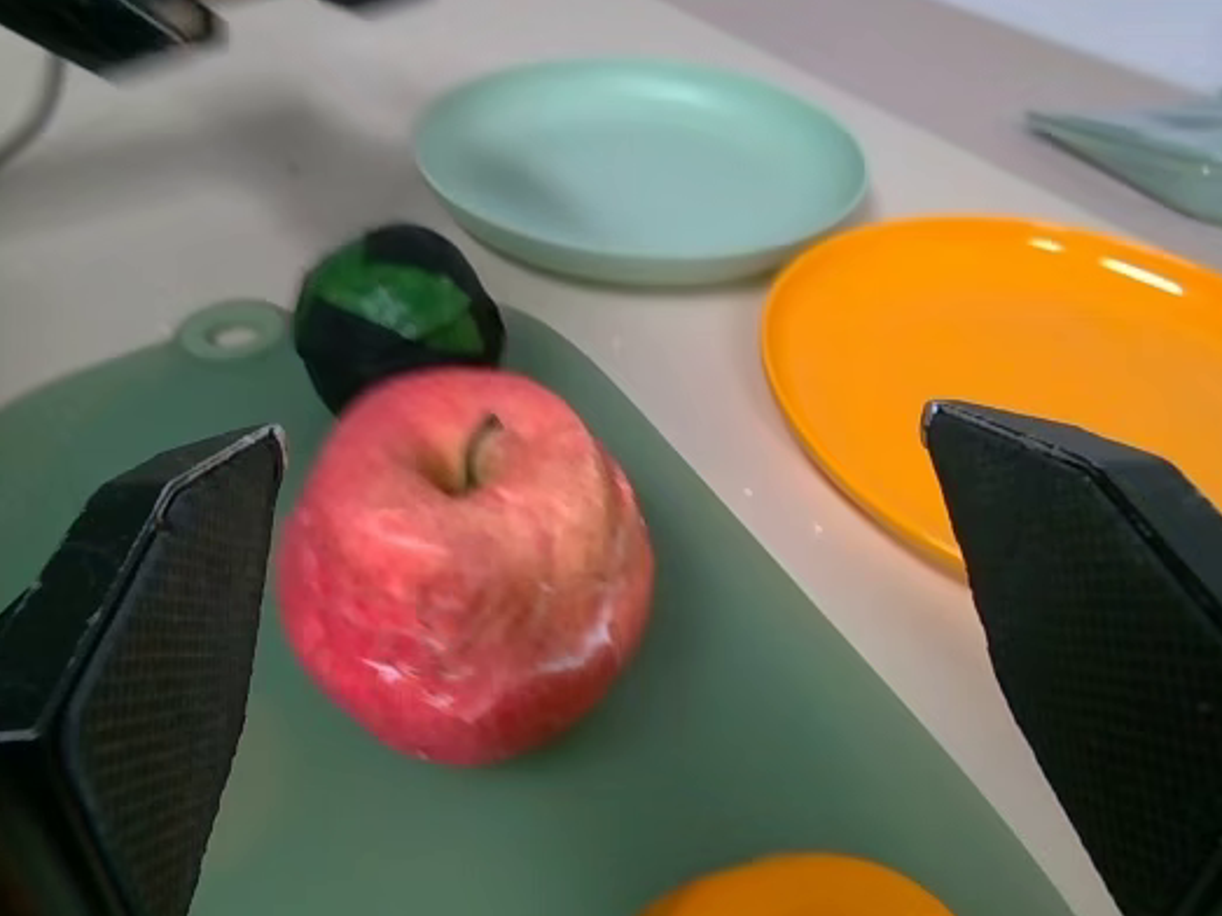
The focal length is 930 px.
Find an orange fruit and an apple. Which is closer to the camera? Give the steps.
Orange fruit: pixel (790, 903), depth ≈ 14.1 cm
Apple: pixel (468, 552), depth ≈ 17.0 cm
Compare the depths: 14.1 < 17.0
Closer: orange fruit
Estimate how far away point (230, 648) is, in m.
0.08
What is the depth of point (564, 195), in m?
0.41
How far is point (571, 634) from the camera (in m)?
0.18
